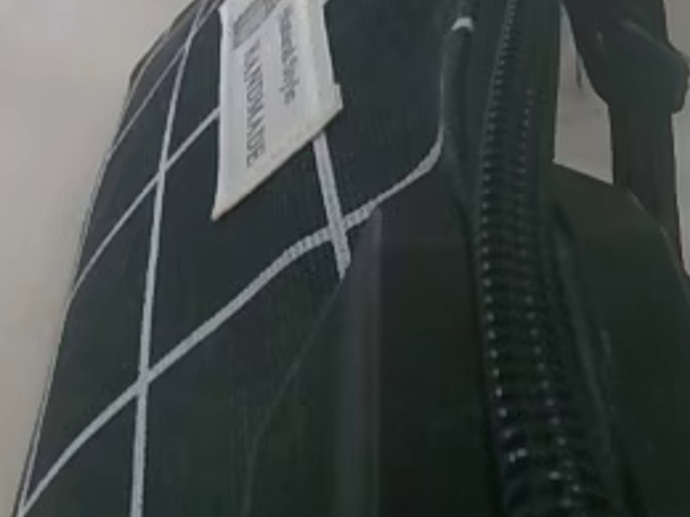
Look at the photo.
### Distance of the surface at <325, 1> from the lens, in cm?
15.7 cm

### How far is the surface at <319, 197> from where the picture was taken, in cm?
12.9 cm

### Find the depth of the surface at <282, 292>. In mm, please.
128 mm

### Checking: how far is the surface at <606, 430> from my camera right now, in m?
0.063 m

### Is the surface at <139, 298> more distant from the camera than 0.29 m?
nope

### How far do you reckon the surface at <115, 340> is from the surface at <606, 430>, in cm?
11.5 cm

